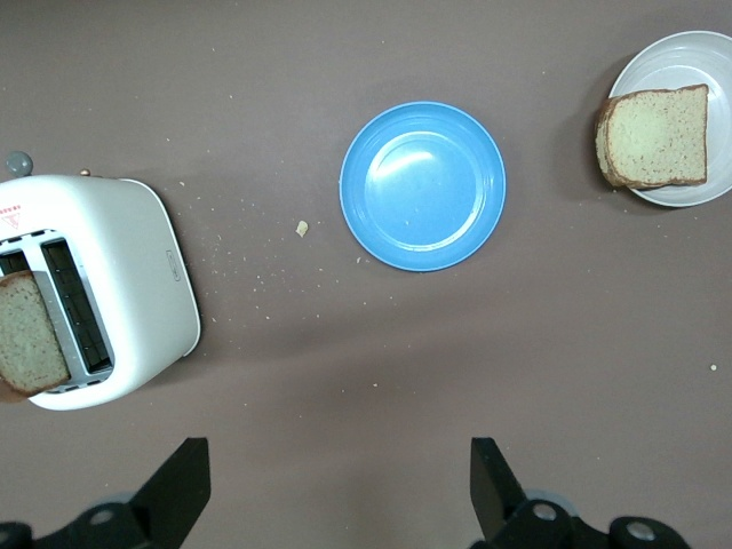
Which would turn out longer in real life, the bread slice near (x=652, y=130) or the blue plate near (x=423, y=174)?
the blue plate
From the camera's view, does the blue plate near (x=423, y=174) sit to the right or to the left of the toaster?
right
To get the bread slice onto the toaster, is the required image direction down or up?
down
